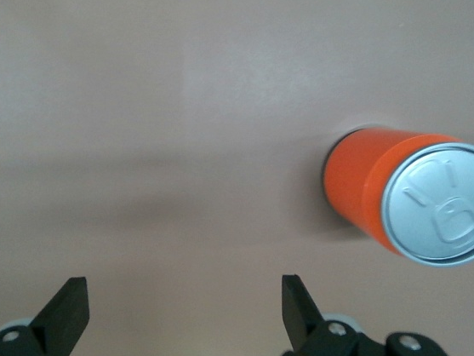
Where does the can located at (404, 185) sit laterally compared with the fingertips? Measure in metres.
0.263 m to the right
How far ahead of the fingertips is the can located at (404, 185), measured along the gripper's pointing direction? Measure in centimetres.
24.9 cm
